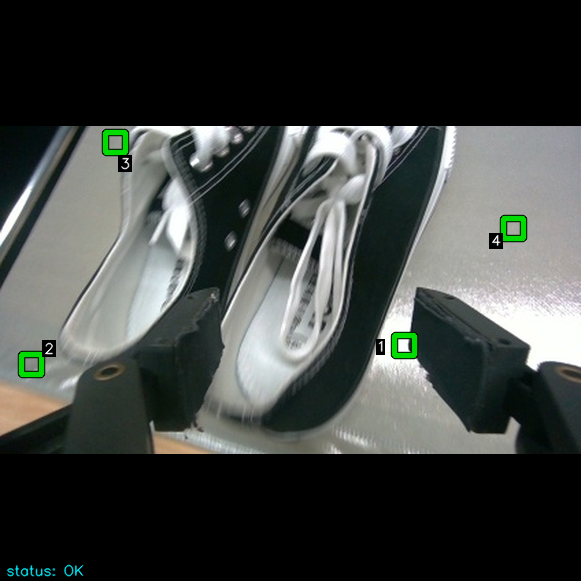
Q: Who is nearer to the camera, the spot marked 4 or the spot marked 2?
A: the spot marked 4
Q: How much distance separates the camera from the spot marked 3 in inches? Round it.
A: 21 in
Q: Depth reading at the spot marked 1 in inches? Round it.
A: 13 in
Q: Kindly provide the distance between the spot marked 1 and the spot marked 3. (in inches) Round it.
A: 23 in
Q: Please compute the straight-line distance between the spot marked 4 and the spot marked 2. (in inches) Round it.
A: 26 in
